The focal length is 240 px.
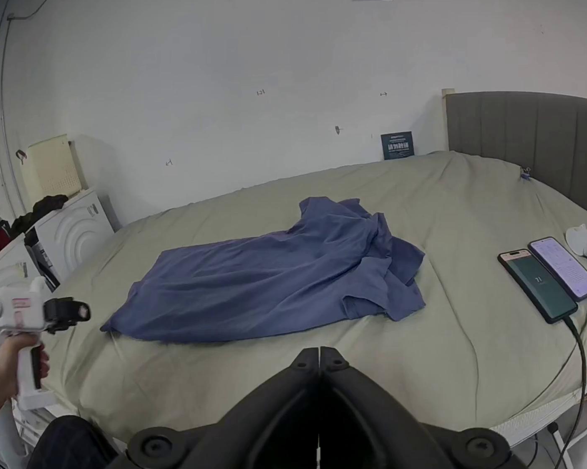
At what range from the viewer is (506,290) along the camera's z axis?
247 millimetres

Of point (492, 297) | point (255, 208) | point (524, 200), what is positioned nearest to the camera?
point (492, 297)

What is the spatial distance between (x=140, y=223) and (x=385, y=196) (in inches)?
50.24

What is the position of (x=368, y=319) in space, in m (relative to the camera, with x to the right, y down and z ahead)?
(0.100, 0.114, 0.294)

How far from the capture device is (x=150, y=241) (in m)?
0.840

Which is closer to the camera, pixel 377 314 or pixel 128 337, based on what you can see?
pixel 377 314

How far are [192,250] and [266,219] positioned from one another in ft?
0.754

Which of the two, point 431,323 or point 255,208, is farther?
point 255,208

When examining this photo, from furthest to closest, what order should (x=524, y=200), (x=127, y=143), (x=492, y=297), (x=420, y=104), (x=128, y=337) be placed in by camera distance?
(x=127, y=143) → (x=420, y=104) → (x=524, y=200) → (x=128, y=337) → (x=492, y=297)

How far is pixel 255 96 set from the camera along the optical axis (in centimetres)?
107.9

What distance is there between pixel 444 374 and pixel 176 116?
150.1cm

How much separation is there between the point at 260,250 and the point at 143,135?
125.1cm

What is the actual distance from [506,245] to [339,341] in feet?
1.193

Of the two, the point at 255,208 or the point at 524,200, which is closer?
the point at 524,200

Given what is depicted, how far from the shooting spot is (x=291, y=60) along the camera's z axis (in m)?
0.982

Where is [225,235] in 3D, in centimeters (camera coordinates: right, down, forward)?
(-19.4, 0.1, 66.4)

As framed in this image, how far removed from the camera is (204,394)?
0.246 m

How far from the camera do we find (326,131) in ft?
3.733

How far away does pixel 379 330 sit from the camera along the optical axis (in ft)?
0.894

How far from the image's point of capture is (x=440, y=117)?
101.7 centimetres

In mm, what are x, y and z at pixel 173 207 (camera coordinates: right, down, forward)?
(-766, -181, 1393)

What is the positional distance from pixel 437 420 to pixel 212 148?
1.381 m

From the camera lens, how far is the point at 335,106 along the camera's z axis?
42.34 inches
